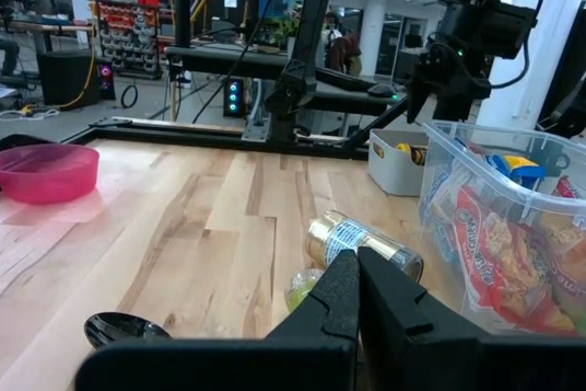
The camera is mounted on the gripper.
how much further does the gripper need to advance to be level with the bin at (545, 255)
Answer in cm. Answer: 15.6 cm.
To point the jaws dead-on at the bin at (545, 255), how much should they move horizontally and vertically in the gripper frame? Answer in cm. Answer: Right 17.0 cm, down 8.4 cm.
